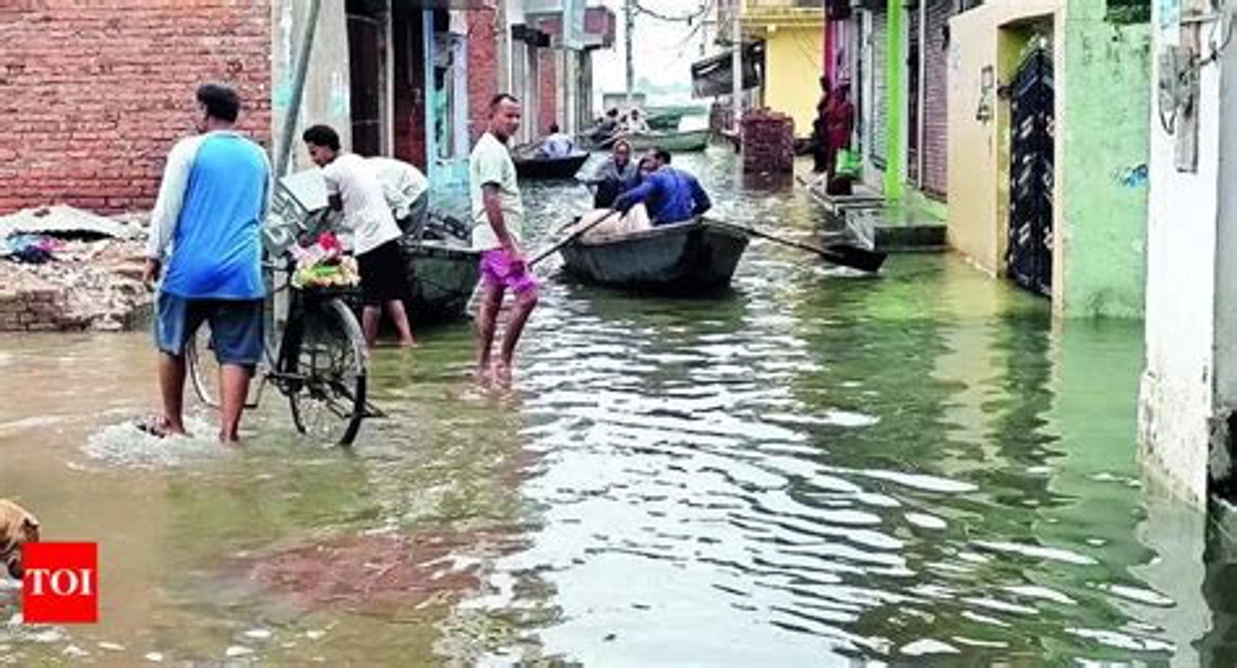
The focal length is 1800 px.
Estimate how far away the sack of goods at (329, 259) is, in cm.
902.3
